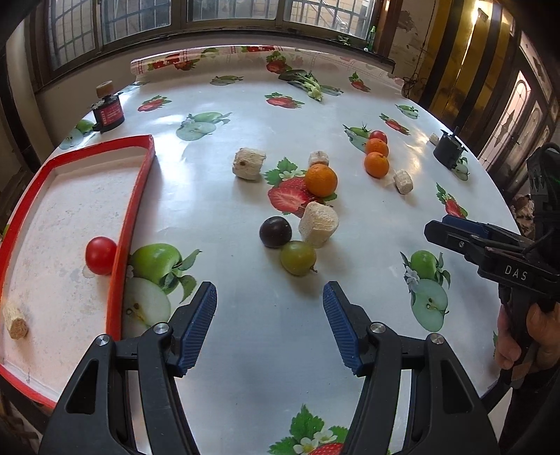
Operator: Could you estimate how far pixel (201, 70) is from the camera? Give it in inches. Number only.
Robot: 18
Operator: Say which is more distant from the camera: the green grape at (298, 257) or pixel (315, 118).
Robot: pixel (315, 118)
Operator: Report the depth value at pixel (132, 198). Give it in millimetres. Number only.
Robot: 162
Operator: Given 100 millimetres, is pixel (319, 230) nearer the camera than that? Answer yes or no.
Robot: No
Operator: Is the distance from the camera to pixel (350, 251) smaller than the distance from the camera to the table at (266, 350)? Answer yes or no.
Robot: No
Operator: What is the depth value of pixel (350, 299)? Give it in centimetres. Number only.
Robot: 16
